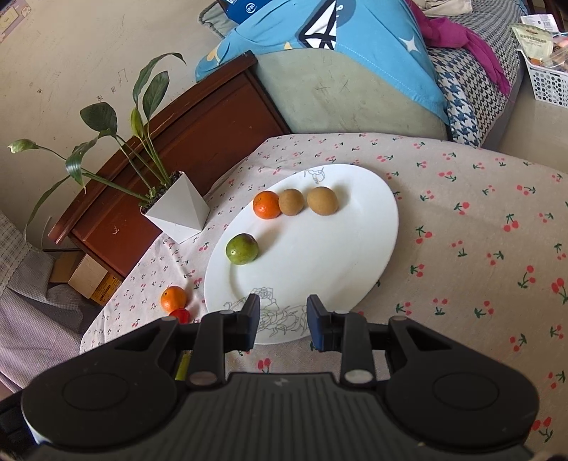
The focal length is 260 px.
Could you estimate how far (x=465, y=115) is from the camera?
287 millimetres

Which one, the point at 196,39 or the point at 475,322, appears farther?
the point at 196,39

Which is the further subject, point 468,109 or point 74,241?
point 74,241

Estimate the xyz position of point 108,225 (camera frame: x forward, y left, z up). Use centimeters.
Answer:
(39.4, 30.2, 2.3)

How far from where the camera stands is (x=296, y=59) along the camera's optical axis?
34.4cm

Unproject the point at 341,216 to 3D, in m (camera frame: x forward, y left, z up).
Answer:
(0.240, -0.057, 0.020)

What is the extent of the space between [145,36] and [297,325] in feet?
2.975

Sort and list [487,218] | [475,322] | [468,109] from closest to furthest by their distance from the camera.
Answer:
1. [475,322]
2. [487,218]
3. [468,109]

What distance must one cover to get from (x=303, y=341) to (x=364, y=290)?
0.059 metres

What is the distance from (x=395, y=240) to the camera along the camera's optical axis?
0.177 metres

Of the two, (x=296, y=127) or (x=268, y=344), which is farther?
(x=296, y=127)

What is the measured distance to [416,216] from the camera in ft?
0.650

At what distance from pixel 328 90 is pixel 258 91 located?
165mm

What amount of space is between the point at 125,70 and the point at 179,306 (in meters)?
0.761

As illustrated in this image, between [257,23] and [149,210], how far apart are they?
344 mm

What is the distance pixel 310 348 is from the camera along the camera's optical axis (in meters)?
0.177

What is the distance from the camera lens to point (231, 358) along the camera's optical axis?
0.680 feet

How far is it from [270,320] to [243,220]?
0.495 ft

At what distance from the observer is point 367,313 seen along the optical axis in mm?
173

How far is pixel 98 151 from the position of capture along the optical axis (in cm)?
64.7

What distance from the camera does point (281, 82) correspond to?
0.422 meters

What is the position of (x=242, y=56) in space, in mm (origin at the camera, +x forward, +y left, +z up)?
(400, 70, 334)

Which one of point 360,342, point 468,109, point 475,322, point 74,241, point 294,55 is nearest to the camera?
point 360,342
